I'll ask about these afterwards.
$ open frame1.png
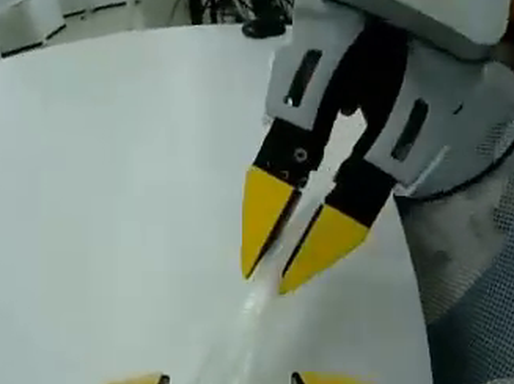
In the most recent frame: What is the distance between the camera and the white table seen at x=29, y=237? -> 268 mm.
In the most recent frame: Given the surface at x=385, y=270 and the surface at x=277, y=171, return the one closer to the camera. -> The surface at x=277, y=171.
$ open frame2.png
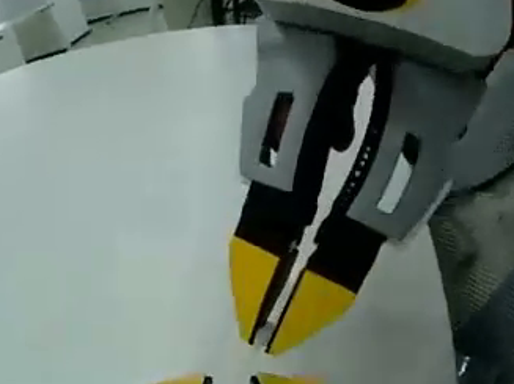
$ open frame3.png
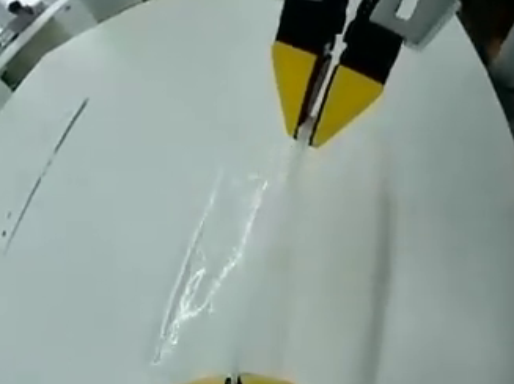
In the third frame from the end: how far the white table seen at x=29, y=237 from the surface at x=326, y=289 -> 278 mm.
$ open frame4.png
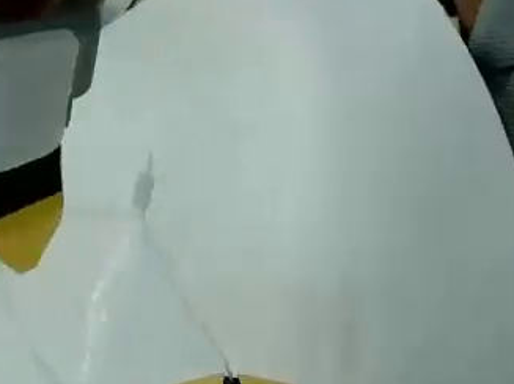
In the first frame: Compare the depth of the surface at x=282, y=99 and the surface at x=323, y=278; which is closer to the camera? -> The surface at x=282, y=99.
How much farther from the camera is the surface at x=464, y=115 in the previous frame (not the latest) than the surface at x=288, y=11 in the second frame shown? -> 151 mm.
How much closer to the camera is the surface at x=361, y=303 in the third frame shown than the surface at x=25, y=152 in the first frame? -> 172 mm.
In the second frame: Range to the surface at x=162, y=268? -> 251 mm.
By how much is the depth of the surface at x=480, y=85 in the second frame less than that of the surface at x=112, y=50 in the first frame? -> 516 mm.
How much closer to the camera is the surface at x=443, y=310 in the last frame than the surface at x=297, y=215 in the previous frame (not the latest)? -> 100 mm.
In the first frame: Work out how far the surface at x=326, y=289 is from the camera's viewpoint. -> 242 mm.
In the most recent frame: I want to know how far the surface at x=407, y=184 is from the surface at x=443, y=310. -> 79 mm.
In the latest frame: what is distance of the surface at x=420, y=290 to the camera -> 157 mm.
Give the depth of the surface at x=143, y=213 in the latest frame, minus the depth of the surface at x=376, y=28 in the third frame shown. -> 179 mm.
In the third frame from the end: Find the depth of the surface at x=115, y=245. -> 271 mm.
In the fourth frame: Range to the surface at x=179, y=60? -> 412 mm.
